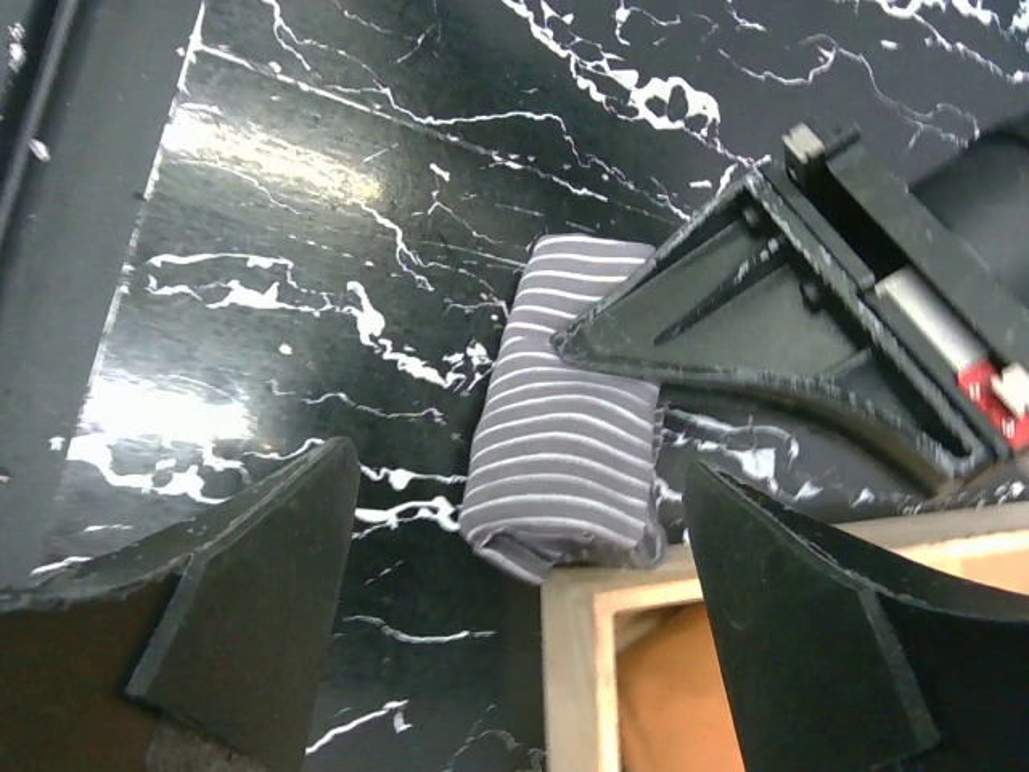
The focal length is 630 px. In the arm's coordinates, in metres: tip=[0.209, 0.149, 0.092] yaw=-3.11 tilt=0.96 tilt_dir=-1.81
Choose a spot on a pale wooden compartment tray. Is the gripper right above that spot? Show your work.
Pale wooden compartment tray: at (981, 546)
Spot straight below the gripper: (433, 456)
Offset right in the picture ≈ 0.210 m
Offset up in the picture ≈ -0.040 m
Picture right, in the arm's axes = (cos(yaw), sin(yaw)) = (cos(-3.11), sin(-3.11)) = (-1.000, -0.032)
Picture up, in the arm's axes = (-sin(yaw), cos(yaw)) = (0.032, -1.000)
Move = offset right × picture right + offset up × picture up = 0.210 × (-1.000, -0.032) + (-0.040) × (0.032, -1.000) = (-0.211, 0.033) m
Goal = tip + move = (0.209, 0.149) + (-0.211, 0.033) = (-0.002, 0.182) m
Distance to move = √((-0.211)² + 0.033²) = 0.214 m
Lined up (within 0.02 m)? 0.214 ≥ 0.02, so no
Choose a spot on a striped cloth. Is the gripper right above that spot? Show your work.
Striped cloth: at (566, 441)
Spot straight below the gripper: (433, 456)
Offset right in the picture ≈ 0.029 m
Offset up in the picture ≈ 0.006 m
Picture right, in the arm's axes = (cos(yaw), sin(yaw)) = (cos(-3.11), sin(-3.11)) = (-1.000, -0.032)
Picture up, in the arm's axes = (-sin(yaw), cos(yaw)) = (0.032, -1.000)
Move = offset right × picture right + offset up × picture up = 0.029 × (-1.000, -0.032) + 0.006 × (0.032, -1.000) = (-0.029, -0.007) m
Goal = tip + move = (0.209, 0.149) + (-0.029, -0.007) = (0.180, 0.142) m
Distance to move = √((-0.029)² + (-0.007)²) = 0.030 m
Lined up (within 0.02 m)? 0.030 ≥ 0.02, so no
